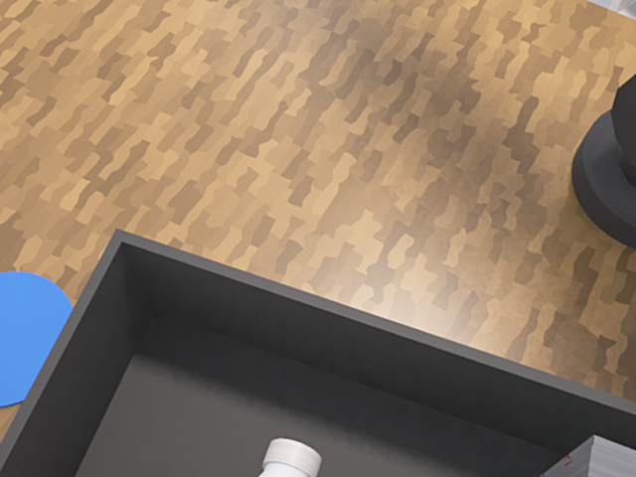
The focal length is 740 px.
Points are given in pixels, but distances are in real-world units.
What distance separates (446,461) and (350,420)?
0.071 metres

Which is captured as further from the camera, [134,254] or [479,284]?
[479,284]

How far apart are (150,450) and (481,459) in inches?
8.91

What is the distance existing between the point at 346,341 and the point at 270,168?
0.201 metres

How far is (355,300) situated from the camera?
1.837 feet

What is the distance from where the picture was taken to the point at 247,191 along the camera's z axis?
0.600 meters

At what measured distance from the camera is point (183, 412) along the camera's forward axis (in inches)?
20.27

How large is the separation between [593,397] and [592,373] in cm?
14.0

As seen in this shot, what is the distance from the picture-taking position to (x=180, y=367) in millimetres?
530

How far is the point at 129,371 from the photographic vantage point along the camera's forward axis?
527 mm

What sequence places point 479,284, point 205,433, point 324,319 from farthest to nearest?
point 479,284 → point 205,433 → point 324,319

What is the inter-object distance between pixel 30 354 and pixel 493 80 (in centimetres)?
44.5

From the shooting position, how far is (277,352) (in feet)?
1.740

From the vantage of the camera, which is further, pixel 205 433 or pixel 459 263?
pixel 459 263

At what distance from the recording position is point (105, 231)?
58.0 cm

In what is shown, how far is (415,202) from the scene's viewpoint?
23.64 inches

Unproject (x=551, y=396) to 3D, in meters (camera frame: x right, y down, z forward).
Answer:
(0.134, 0.090, 0.424)

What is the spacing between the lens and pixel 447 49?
2.212 ft

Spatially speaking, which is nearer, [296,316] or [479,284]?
[296,316]

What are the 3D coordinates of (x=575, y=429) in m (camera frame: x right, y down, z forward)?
(0.160, 0.119, 0.459)

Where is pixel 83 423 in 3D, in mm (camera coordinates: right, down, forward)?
(-152, 120, 479)

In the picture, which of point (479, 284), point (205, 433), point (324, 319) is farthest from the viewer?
point (479, 284)

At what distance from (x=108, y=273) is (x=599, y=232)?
0.384 m
